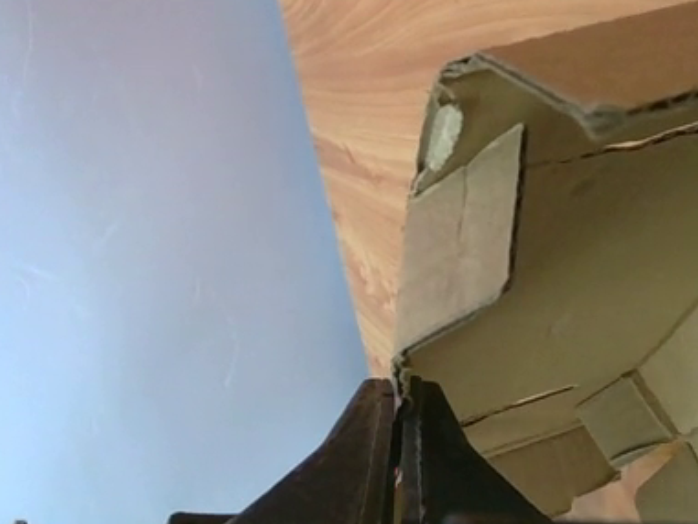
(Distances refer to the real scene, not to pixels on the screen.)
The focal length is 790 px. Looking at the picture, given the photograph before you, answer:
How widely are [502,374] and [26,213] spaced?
538 mm

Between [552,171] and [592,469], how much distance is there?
0.442ft

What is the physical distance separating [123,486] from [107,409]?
0.07 meters

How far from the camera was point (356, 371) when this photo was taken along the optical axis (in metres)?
0.71

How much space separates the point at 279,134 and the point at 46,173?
184mm

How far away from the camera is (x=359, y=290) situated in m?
0.60

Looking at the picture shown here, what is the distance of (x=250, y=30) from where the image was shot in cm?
64.2

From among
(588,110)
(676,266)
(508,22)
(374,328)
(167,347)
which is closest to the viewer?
(588,110)

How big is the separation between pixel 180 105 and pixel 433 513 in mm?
598

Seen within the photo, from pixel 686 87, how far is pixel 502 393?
124 millimetres

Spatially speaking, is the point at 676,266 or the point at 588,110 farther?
the point at 676,266

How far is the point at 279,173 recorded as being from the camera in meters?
0.67

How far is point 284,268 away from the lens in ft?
2.26

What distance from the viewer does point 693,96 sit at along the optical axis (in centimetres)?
8.0

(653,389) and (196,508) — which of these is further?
(196,508)

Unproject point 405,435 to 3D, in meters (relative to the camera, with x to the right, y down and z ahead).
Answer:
(0.008, 0.025, 0.110)

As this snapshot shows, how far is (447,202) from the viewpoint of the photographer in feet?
0.35

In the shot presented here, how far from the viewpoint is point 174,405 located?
69.3 cm

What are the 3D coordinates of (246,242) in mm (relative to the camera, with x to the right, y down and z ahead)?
(-86, -15, 677)

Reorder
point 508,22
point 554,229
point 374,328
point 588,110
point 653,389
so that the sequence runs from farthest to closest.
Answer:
point 374,328 → point 508,22 → point 653,389 → point 554,229 → point 588,110

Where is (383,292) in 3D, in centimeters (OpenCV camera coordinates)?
(2.5, 2.1, 53.2)

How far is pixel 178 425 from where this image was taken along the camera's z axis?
2.286 feet

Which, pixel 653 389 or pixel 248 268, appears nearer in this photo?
pixel 653 389
